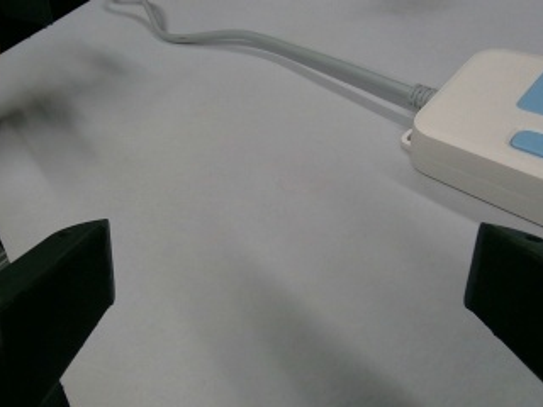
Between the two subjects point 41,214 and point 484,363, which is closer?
point 484,363

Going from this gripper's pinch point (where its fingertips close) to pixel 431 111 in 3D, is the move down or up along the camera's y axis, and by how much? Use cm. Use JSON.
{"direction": "up", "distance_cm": 5.0}

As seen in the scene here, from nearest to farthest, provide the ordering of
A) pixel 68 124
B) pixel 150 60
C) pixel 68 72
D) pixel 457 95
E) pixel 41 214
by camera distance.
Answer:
pixel 457 95 < pixel 41 214 < pixel 68 124 < pixel 150 60 < pixel 68 72

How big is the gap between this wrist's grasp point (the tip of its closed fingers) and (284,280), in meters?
0.07

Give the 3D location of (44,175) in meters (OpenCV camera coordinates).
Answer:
(-0.179, -0.022, 0.280)

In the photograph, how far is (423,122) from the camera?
176mm

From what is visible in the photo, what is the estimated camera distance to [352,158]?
0.21 m

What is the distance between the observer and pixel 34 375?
6.2 cm

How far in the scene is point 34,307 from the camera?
2.44 inches

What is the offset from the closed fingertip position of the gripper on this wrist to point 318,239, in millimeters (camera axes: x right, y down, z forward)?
(21, 12, 73)

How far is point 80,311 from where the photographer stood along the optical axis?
0.07 m

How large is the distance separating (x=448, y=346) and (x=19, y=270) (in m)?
0.14

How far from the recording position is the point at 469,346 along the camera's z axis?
14.3cm

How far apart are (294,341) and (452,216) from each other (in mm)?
92

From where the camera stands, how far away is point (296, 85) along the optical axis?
0.859ft

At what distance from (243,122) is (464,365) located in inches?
7.30

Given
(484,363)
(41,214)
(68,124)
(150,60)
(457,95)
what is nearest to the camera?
(484,363)

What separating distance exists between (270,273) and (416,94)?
4.85 inches

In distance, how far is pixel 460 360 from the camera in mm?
141

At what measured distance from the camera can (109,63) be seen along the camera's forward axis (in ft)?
1.19

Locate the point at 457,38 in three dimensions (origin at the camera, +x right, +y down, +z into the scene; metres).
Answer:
(0.121, -0.108, 0.247)

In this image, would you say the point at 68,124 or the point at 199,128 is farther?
the point at 68,124

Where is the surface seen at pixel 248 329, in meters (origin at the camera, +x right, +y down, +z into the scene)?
(-0.011, 0.058, 0.168)

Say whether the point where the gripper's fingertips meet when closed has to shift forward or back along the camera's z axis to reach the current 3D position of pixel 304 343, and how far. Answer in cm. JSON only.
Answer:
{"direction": "forward", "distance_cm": 4.6}

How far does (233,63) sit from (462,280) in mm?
233

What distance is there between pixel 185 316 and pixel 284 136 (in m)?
0.12

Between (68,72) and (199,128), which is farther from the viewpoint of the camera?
(68,72)
